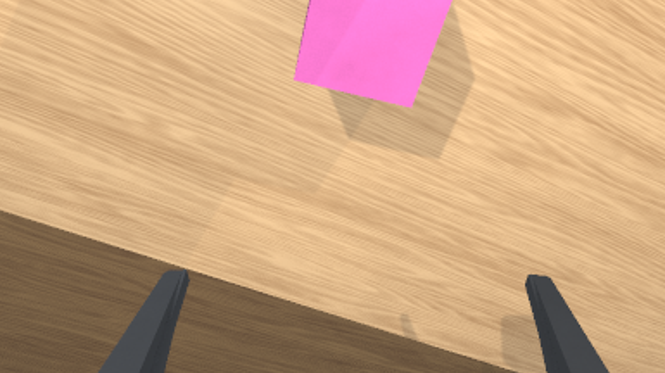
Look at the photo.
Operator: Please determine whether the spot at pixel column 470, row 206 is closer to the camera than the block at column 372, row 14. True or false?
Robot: false
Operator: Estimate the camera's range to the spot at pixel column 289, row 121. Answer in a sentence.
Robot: The depth is 33.6 cm.
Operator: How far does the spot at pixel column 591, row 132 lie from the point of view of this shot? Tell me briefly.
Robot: 33.2 cm or so.
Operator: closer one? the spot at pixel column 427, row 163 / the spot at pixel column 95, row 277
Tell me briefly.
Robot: Should be the spot at pixel column 427, row 163.
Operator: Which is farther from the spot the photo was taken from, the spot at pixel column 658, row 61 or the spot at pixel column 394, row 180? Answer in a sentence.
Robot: The more distant is the spot at pixel column 394, row 180.
